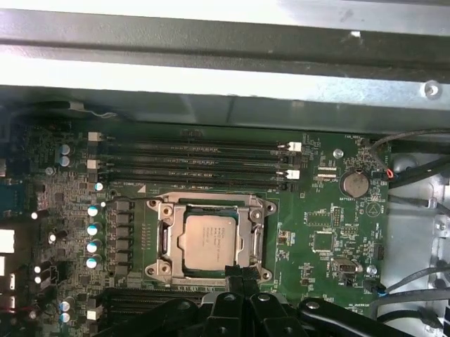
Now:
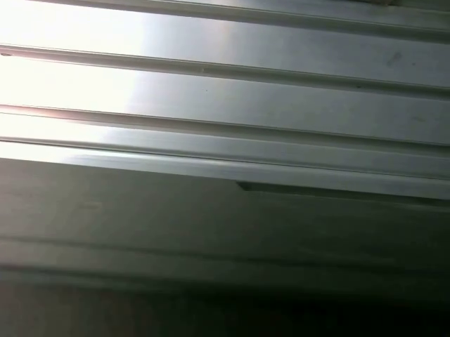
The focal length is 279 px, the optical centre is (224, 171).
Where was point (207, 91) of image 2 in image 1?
hidden
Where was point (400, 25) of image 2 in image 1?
out of view
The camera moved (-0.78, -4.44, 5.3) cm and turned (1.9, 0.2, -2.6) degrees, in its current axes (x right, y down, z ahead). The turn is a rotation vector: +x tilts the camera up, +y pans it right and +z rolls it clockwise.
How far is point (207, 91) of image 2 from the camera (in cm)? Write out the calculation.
In image 1: hidden, so can't triangulate
Depth by eye ≈ 19.6 cm
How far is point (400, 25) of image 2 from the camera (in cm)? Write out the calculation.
In image 1: out of view, so can't triangulate
Depth by eye ≈ 19.5 cm
